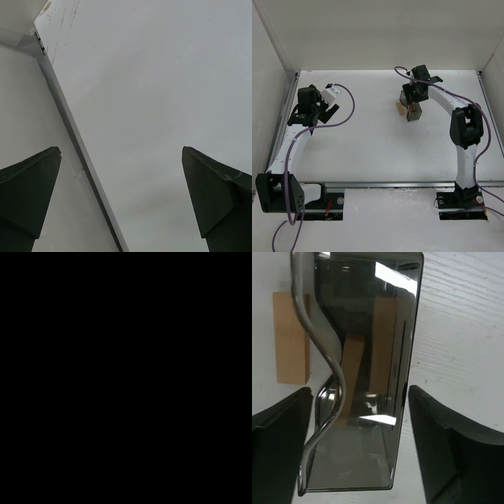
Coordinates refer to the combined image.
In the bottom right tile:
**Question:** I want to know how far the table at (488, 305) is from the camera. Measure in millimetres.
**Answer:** 194

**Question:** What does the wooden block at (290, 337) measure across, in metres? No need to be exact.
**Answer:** 0.03

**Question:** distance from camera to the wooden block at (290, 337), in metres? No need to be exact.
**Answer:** 0.19

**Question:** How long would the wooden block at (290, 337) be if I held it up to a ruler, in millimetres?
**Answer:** 74

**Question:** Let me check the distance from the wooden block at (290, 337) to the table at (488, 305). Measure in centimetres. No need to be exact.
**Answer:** 16

